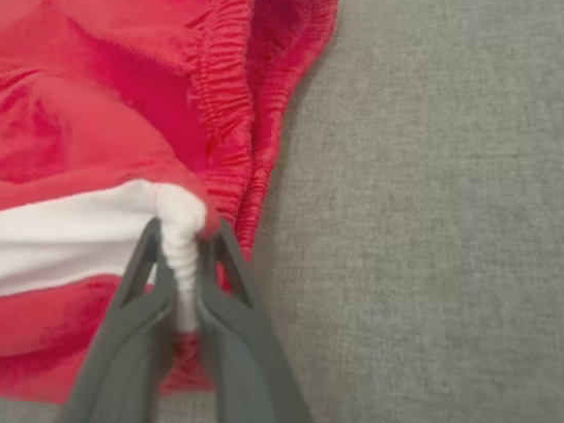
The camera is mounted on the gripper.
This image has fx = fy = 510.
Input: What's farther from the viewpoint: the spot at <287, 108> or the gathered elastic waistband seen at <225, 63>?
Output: The spot at <287, 108>
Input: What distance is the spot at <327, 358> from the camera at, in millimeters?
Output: 126 mm
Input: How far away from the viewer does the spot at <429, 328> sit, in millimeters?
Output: 125 mm
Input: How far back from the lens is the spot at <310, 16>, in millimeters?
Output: 178 mm
